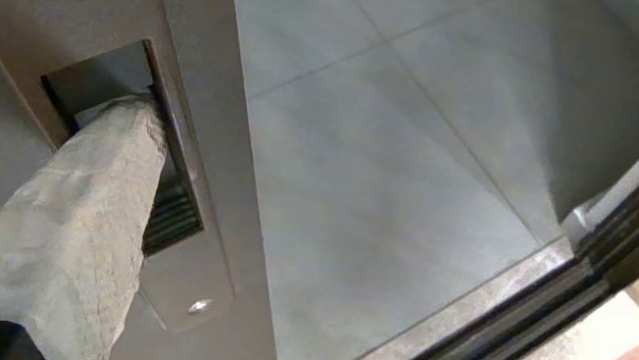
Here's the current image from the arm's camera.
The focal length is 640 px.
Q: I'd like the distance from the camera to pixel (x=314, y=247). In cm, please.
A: 129.4cm.
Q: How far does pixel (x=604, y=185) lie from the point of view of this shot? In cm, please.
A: 137.9cm.
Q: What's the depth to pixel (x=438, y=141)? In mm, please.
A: 1403mm.
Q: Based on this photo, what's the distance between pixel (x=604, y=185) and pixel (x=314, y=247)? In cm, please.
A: 65.2cm.
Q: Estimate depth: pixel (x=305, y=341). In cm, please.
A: 122.4cm.
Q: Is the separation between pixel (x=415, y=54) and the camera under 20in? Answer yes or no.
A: No.
